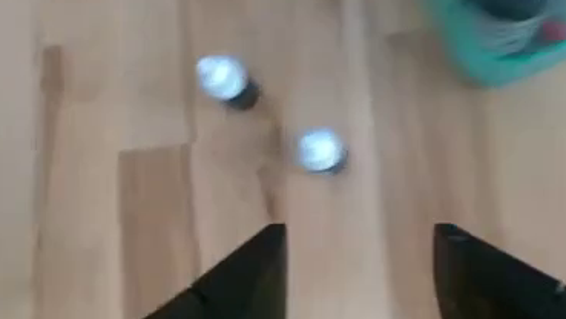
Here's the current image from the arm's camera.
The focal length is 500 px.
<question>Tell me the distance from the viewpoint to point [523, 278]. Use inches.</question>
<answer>About 2.9 in</answer>
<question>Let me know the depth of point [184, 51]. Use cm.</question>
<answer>About 26.5 cm</answer>
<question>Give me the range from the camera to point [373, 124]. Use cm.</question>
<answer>About 23.6 cm</answer>
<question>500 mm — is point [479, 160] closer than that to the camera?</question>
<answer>Yep</answer>
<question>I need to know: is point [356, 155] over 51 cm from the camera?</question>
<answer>Nope</answer>
